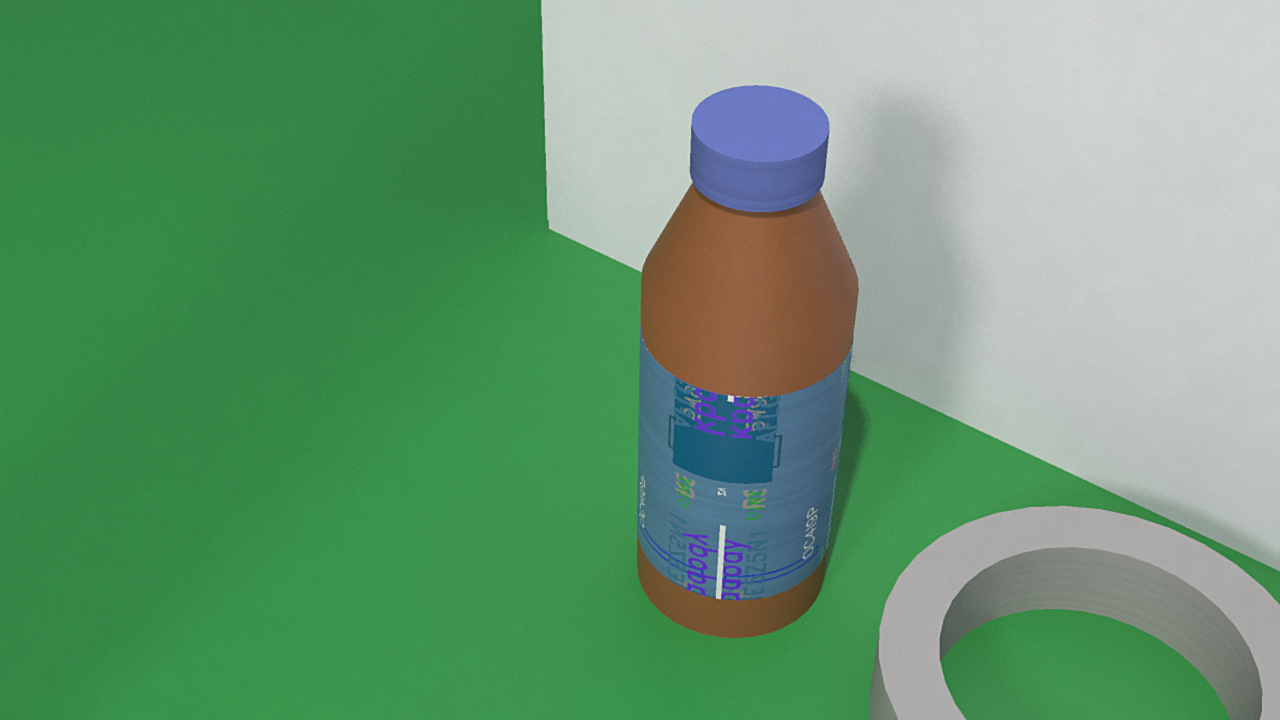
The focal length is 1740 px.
(1) i need the depth for the bottle at column 744, row 371
Solution: Approximately 39.1 centimetres.
(2) how about pixel column 732, row 585, is it farther than 73 centimetres from the camera
(Y/N)
Solution: N.
(3) What's the camera depth reading for pixel column 305, row 65?
Solution: Somewhere near 65.9 centimetres.
(4) Using depth, how far is pixel column 848, row 236 from the bottle at column 744, row 371?
Solution: Roughly 12.3 centimetres in a straight line.
(5) How far away from the viewer does pixel column 848, row 236 sit?
Solution: The depth is 50.2 centimetres.
